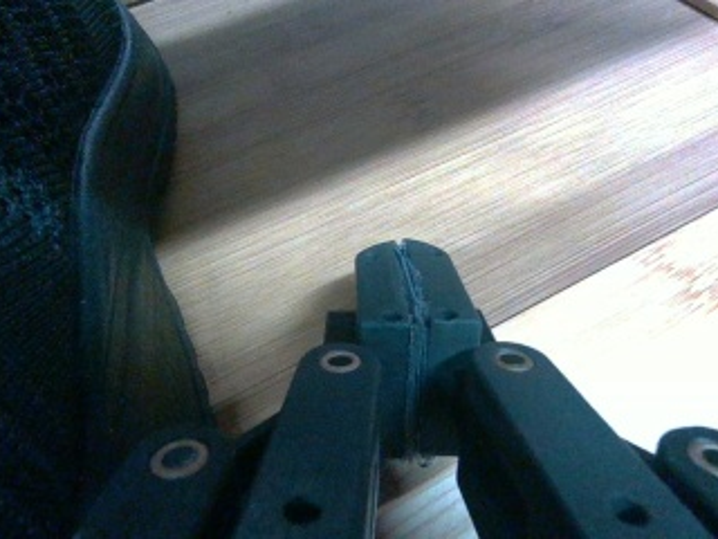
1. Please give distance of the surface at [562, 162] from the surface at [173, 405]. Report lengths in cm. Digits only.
11.8
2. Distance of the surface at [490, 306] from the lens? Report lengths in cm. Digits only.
11.6
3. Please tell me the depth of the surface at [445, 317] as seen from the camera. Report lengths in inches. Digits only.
3.0
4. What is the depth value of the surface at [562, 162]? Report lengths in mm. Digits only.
138
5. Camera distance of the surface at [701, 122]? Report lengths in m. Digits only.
0.142
